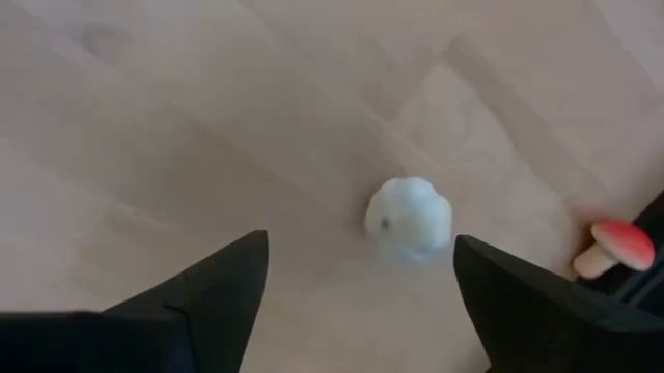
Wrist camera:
does the gripper's pointing line pass within 0.01 metres of the white garlic bulb at pixel (408, 219)
no
Whether the red-capped mushroom at pixel (614, 249) is to the gripper's right.
yes
Tell me how much farther the gripper must advance to line up with the red-capped mushroom at pixel (614, 249). A rough figure will do.
0.06 metres
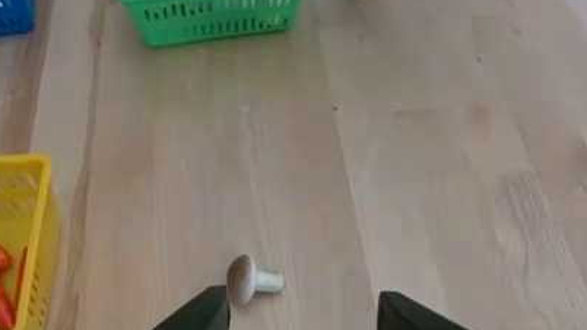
Whether the small mushroom is to the gripper's right.
no
Tell me how much farther the gripper must advance to line up with the small mushroom. A rough figure will do.
0.16 metres
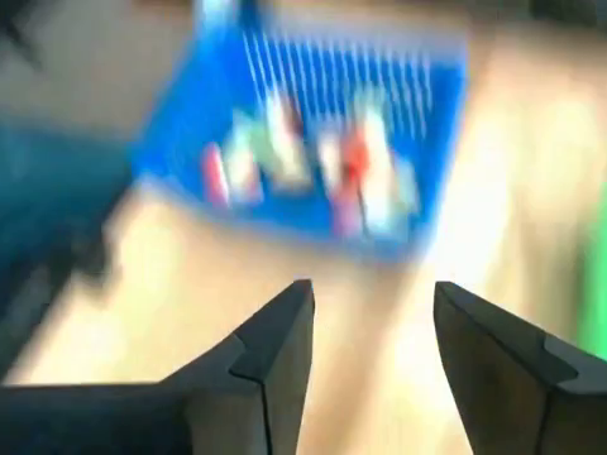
Whether the blue basket at pixel (310, 132) is to the gripper's right.
no
Tell me how much farther the gripper must advance to line up with the blue basket at pixel (310, 132). A rough figure will do.
0.17 metres
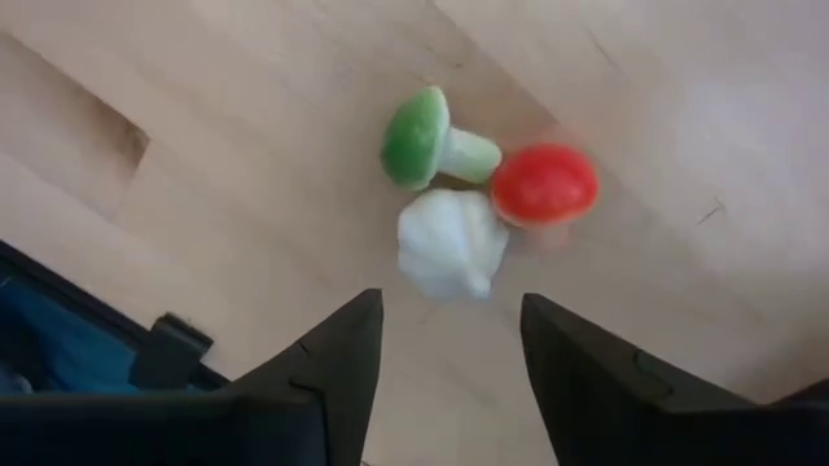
Tell me how much farther the gripper must advance to line up with the green-capped mushroom. A rough figure will do.
0.02 metres
